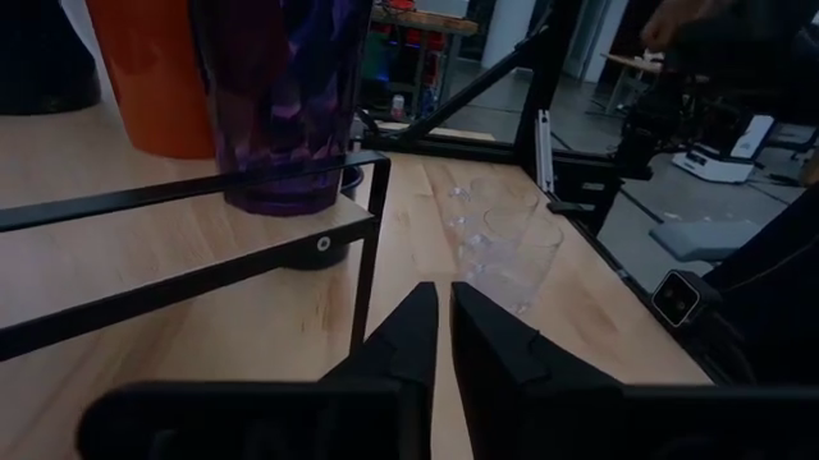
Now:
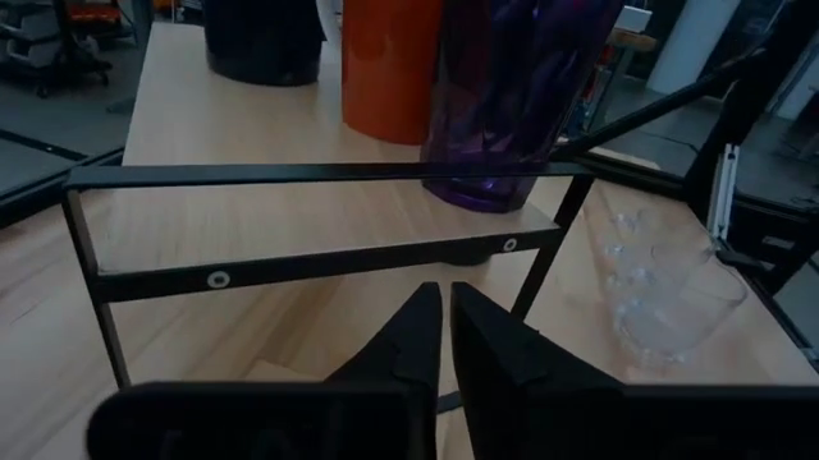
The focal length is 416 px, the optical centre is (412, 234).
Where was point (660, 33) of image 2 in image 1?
[484, 17]
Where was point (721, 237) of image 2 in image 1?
[549, 190]
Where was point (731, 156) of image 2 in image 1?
[544, 120]
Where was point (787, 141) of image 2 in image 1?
[595, 100]
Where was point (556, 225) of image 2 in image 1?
[369, 214]
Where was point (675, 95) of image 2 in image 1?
[490, 72]
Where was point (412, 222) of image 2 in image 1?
[208, 243]
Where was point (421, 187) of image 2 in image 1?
[222, 200]
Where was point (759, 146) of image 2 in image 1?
[576, 107]
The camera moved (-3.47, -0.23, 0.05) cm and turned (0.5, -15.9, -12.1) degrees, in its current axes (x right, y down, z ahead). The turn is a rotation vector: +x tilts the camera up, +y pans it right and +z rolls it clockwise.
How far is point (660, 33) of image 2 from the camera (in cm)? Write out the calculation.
Same point in image 1: (484, 17)
Lens distortion: small
With the camera's turn undone = (484, 17) rotated by (-0.5, 15.9, 12.1) degrees = (662, 33)
Disparity in x = 662 - 660 = 2 px, too small to triangulate
Estimated depth ≈ 410.0 cm
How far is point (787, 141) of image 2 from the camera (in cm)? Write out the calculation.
Same point in image 1: (595, 100)
Lens distortion: small
With the camera's turn undone = (595, 100) rotated by (-0.5, 15.9, 12.1) degrees = (786, 141)
Disparity in x = 786 - 787 = -1 px, too small to triangulate
Estimated depth ≈ 415.3 cm
